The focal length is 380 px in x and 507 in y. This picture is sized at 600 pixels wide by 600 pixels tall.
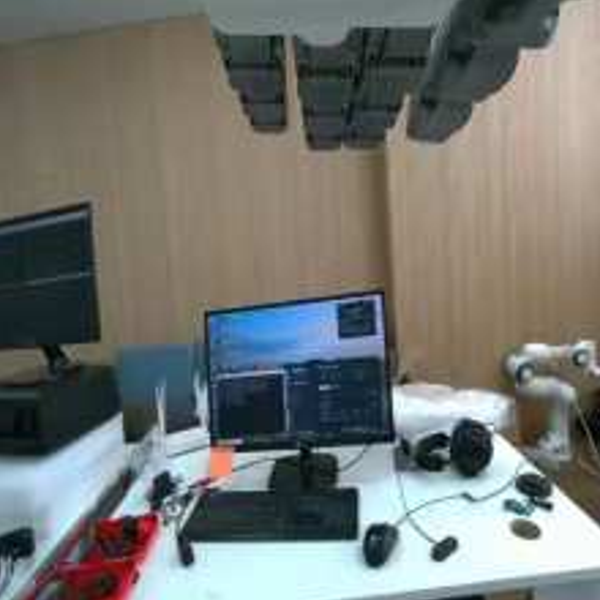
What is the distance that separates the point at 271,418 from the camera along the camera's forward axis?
1.079m

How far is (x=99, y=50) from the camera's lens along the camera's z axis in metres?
2.720

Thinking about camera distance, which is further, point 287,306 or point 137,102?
point 137,102

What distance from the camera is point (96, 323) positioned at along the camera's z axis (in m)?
1.122

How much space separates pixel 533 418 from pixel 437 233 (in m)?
1.241

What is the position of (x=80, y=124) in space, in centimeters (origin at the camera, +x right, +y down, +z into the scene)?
(-162.8, -98.4, 275.0)

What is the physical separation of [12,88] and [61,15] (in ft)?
2.239

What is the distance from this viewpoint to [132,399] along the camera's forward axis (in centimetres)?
250.8

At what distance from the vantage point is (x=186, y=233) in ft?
9.098

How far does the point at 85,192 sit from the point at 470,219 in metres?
2.761

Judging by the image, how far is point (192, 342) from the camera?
9.185ft

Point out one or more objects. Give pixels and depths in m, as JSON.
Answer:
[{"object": "monitor", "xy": [301, 369], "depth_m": 1.070}, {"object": "desk", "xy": [279, 574], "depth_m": 0.776}]

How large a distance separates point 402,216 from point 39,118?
2.689 metres

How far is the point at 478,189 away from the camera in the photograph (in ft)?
8.144

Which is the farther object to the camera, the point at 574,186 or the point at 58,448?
the point at 574,186

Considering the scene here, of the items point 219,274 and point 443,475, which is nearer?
point 443,475

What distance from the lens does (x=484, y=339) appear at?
2.530 m

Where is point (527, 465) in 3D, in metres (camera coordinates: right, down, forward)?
(0.615, 0.336, 1.000)
